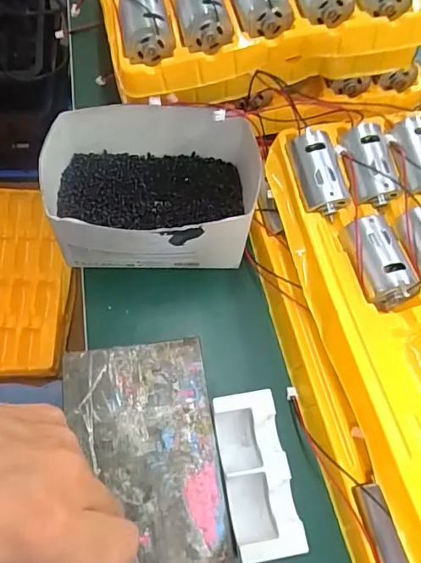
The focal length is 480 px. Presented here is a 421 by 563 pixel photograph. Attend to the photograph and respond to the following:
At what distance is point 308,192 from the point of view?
1.144 ft

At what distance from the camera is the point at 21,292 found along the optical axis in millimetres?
848

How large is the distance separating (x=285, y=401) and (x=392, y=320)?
0.305 feet

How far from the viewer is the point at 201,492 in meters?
0.310

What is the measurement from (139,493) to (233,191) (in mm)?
233

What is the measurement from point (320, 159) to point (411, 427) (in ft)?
0.617

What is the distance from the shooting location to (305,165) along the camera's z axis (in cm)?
35.2

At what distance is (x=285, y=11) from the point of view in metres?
0.318

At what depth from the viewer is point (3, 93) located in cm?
73.8

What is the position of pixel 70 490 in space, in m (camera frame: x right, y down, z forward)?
(-0.055, 0.082, 0.191)

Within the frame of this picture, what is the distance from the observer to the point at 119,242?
0.321 m

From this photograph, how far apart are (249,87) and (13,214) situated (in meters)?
0.667

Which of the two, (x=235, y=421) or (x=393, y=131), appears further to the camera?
(x=393, y=131)

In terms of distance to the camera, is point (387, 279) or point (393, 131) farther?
point (393, 131)

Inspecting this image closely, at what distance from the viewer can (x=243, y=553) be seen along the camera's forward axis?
0.284 meters

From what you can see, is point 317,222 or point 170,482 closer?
point 170,482

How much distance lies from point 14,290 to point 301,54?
0.682 meters

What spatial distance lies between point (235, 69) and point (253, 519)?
29.9 cm

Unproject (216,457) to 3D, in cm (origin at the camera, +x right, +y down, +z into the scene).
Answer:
(0.4, 11.5, 32.1)

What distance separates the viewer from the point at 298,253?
0.350 meters

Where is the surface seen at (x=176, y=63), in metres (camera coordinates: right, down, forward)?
(-0.024, -0.152, 0.323)
